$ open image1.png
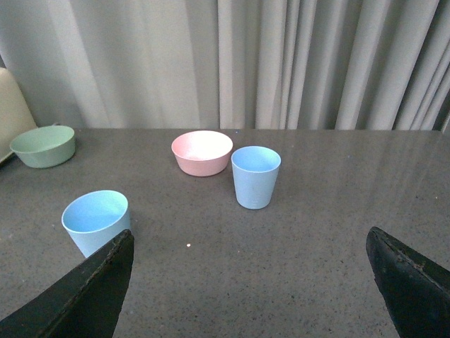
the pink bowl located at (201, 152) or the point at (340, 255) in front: The point at (340, 255)
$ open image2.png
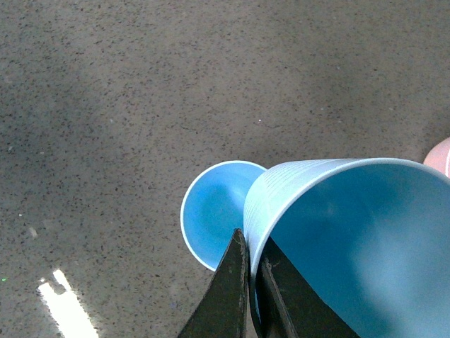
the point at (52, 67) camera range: 10.5 inches
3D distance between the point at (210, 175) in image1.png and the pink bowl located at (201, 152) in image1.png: 3.4 inches
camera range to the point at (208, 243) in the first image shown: 15.9 inches
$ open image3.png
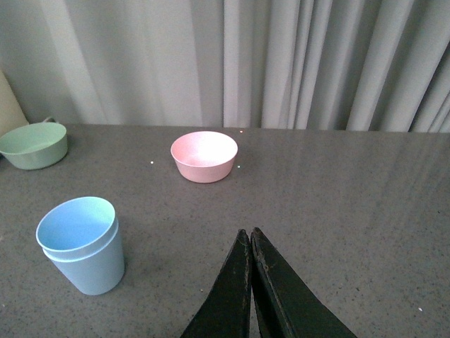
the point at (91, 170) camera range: 21.4 inches
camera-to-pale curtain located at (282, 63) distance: 22.8 inches
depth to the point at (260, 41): 22.8 inches
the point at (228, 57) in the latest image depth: 22.9 inches
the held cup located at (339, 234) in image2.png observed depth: 5.9 inches
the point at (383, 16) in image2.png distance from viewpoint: 13.1 inches
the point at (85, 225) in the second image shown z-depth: 9.8 inches
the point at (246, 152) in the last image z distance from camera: 23.6 inches
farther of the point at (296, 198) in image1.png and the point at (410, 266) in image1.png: The point at (296, 198) in image1.png
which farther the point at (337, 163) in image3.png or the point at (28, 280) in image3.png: The point at (337, 163) in image3.png
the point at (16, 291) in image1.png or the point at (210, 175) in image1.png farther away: The point at (210, 175) in image1.png
